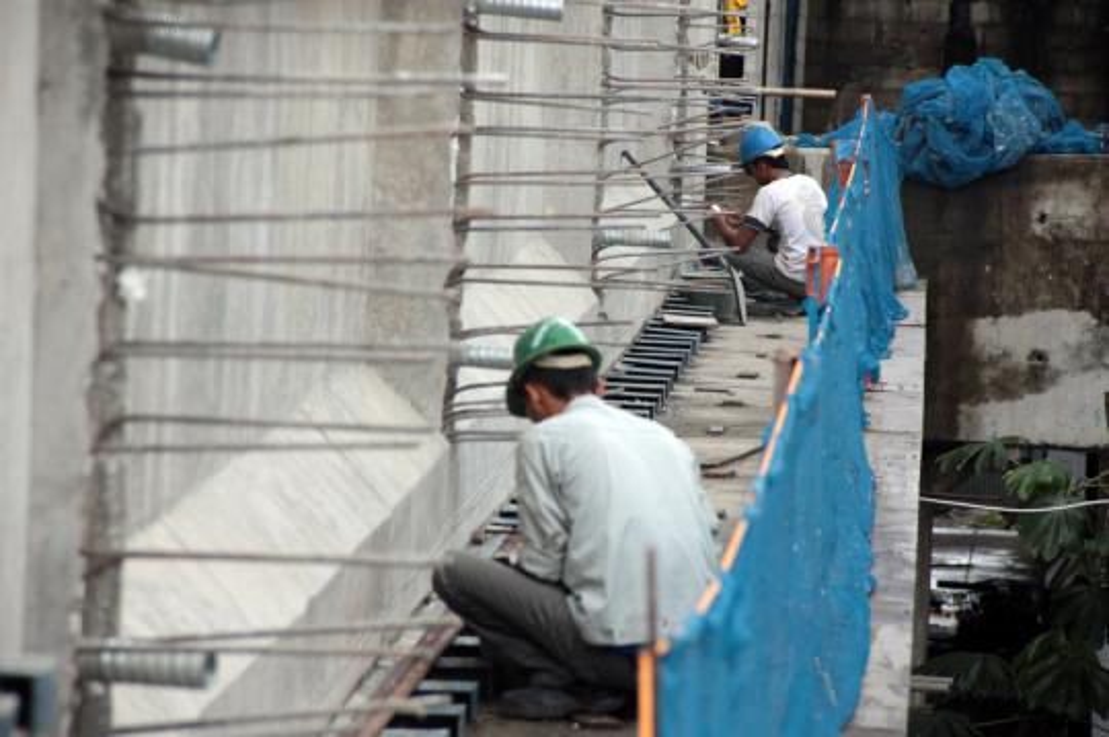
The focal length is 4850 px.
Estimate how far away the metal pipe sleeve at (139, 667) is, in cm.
1061.7
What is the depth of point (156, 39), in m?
10.515
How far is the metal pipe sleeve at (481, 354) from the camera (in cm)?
1700.2
